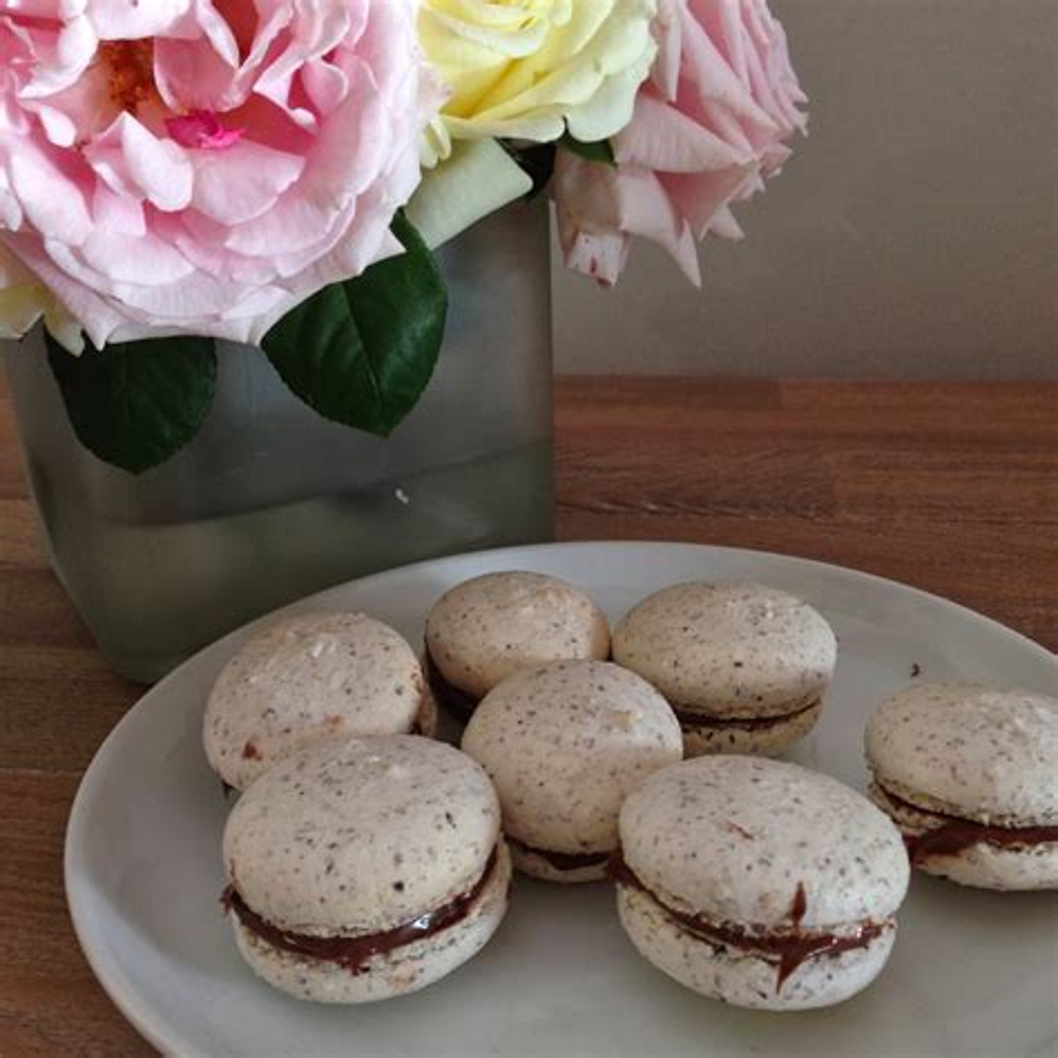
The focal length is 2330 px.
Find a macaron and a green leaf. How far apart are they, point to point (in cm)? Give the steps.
Macaron: pixel (760, 882), depth ≈ 38.1 cm
Green leaf: pixel (367, 340), depth ≈ 43.0 cm
Difference across the image ≈ 11.5 cm
Depth difference = 43.0 - 38.1 = 4.9 cm
Distance = √(difference across the image² + depth difference²) = √(11.5² + 4.9²) = 12.5 cm
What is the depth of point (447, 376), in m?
0.48
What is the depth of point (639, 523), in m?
0.57
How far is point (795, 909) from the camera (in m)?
0.38
